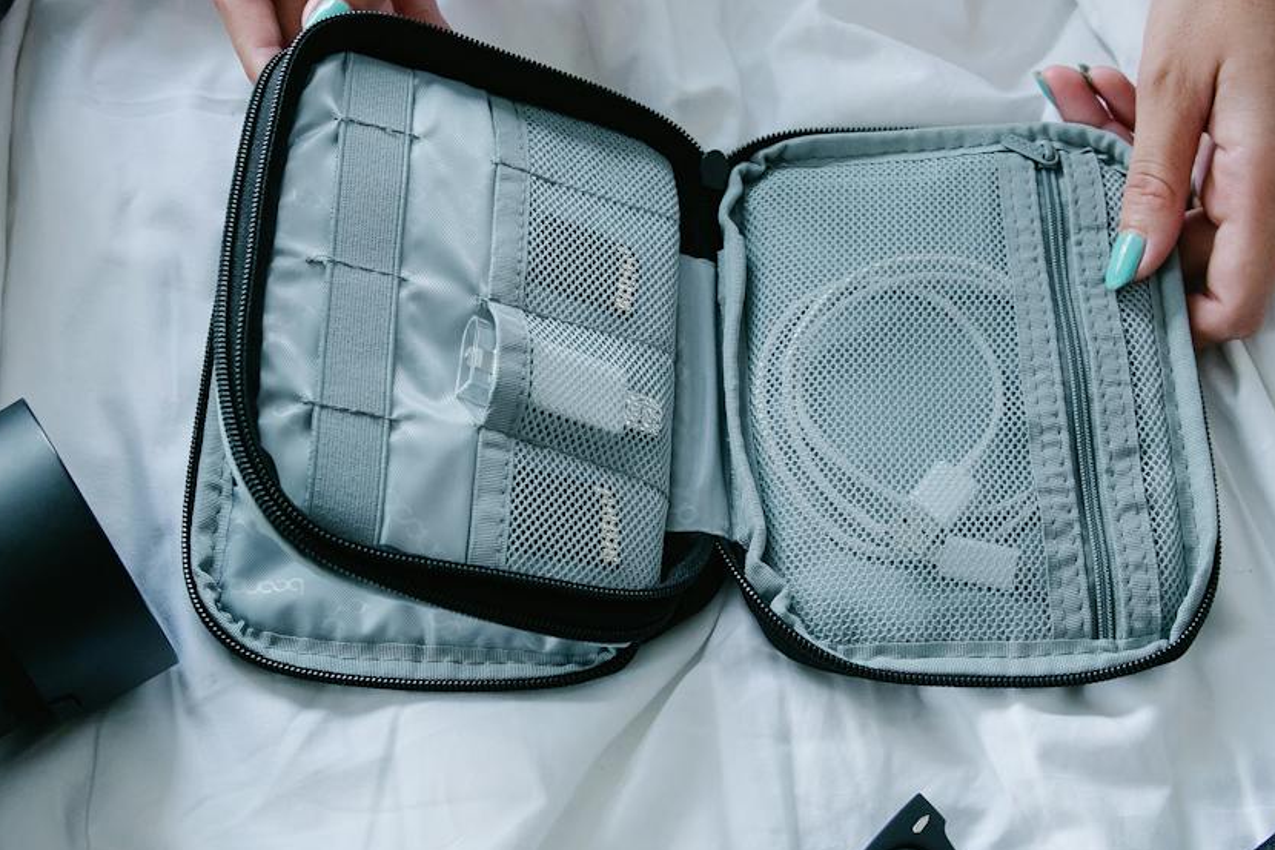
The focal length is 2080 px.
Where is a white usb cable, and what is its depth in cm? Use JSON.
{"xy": [845, 478], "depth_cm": 57.5}
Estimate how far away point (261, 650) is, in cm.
54.7
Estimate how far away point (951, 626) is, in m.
0.561
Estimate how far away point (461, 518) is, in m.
0.541
